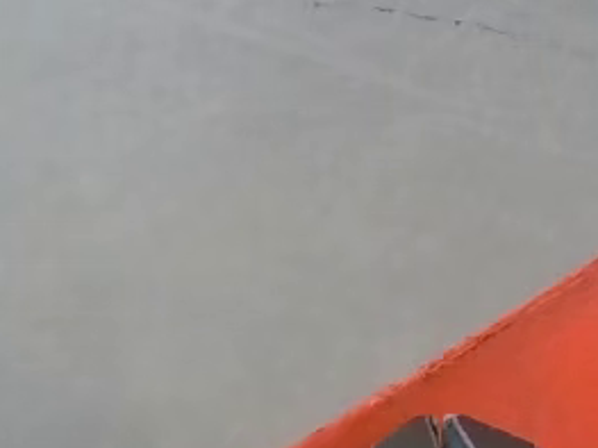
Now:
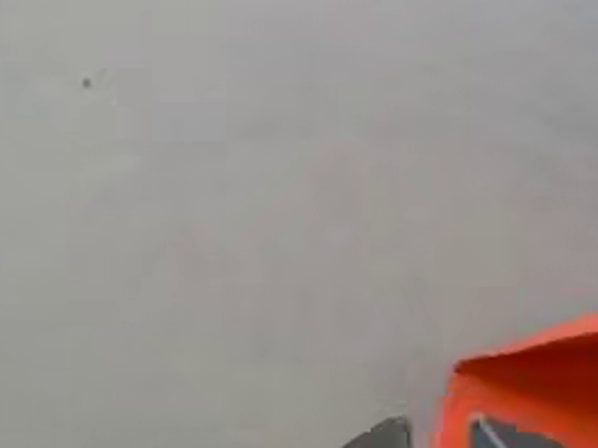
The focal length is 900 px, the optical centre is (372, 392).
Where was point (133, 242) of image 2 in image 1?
out of view
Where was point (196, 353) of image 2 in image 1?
out of view
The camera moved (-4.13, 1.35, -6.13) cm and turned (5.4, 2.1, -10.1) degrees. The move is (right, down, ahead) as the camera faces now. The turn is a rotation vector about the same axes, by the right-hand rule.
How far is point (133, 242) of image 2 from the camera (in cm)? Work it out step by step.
Match in image 1: out of view, so can't triangulate
Depth ≈ 16.5 cm
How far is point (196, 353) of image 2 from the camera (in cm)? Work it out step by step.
Match in image 1: out of view, so can't triangulate
Depth ≈ 15.4 cm
